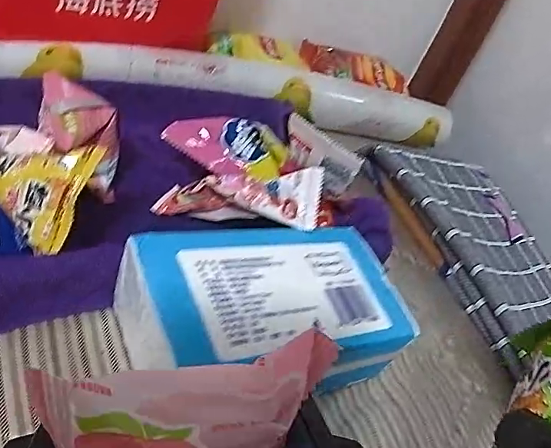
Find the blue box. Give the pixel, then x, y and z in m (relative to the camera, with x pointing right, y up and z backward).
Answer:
(260, 296), at (-0.007, -0.035, -0.231)

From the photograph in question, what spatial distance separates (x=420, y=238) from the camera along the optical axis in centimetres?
45.9

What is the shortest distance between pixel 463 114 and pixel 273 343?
0.70 metres

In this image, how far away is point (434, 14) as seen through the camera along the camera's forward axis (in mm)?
720

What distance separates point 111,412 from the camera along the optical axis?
8.5 centimetres

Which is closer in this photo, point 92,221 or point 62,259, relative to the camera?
point 62,259

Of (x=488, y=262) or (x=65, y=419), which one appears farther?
(x=488, y=262)

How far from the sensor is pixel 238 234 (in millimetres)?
259

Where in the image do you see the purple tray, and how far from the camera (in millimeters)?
[7, 296], 206 millimeters

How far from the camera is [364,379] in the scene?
11.48 inches

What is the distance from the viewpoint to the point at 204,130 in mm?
344

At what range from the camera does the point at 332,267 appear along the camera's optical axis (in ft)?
0.89

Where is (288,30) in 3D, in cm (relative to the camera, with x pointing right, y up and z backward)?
(2.8, 27.5, -63.5)

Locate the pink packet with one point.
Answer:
[184,427]

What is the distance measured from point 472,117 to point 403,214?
1.292ft

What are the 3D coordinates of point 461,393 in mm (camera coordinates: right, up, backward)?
(149, -124, -329)

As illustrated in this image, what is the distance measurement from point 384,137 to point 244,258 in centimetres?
42.0

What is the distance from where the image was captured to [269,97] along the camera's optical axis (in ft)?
1.55

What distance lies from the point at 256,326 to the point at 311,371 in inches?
4.60

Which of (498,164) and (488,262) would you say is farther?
(498,164)
